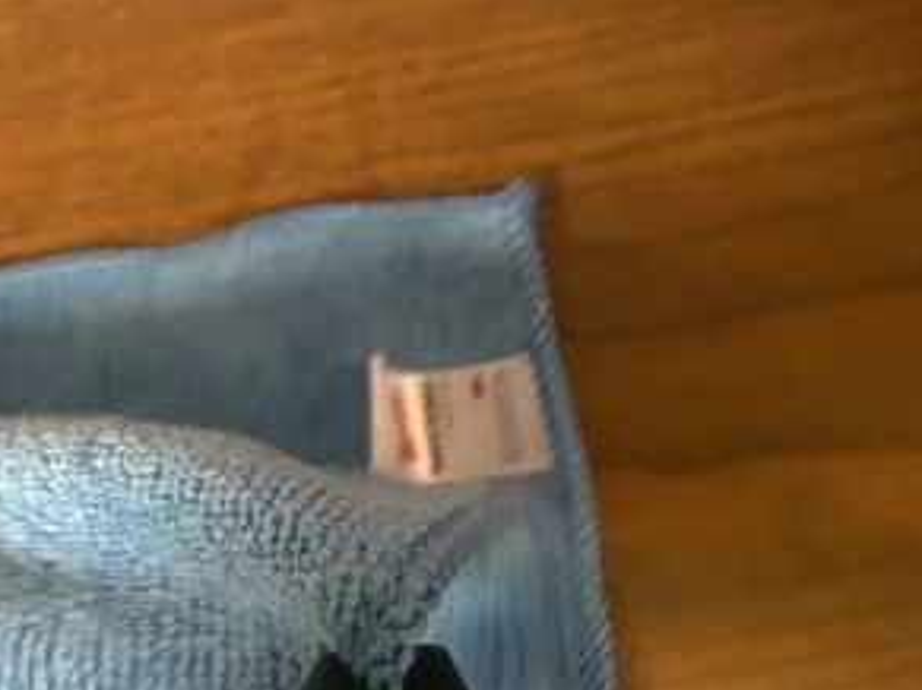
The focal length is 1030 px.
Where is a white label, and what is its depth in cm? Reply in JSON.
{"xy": [457, 419], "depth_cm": 18.8}
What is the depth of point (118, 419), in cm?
19.2
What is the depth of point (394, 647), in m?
0.090
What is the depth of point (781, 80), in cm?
19.2
